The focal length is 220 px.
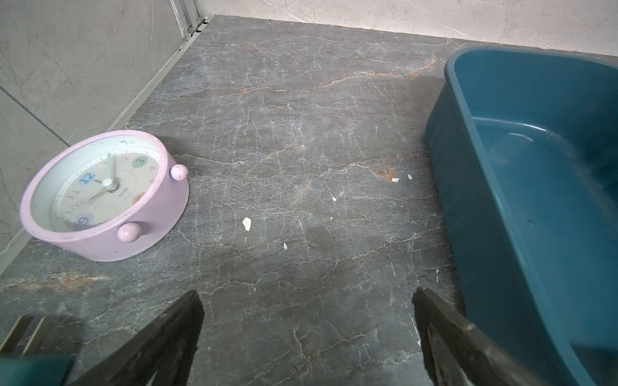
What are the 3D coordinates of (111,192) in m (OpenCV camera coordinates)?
(-0.136, 0.005, 0.149)

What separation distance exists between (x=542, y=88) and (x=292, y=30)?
1.016 ft

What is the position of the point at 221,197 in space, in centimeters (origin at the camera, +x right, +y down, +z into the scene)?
(-7.1, 1.0, 17.7)

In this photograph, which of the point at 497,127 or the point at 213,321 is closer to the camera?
the point at 213,321

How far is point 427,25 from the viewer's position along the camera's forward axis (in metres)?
0.36

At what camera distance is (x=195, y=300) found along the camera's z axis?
0.09 meters

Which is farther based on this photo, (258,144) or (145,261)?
(258,144)

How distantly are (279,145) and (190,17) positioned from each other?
1.069 feet

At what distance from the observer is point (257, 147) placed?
0.675 ft

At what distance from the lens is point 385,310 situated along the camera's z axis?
0.14m

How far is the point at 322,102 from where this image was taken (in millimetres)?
243

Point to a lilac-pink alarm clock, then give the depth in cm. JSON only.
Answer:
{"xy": [100, 197], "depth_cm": 14.7}

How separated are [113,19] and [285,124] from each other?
0.849 feet

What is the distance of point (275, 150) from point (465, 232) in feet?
0.52

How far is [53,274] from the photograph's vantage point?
5.62 inches

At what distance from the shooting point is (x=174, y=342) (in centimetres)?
7.6

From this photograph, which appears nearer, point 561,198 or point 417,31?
point 561,198

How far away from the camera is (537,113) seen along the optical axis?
213 millimetres
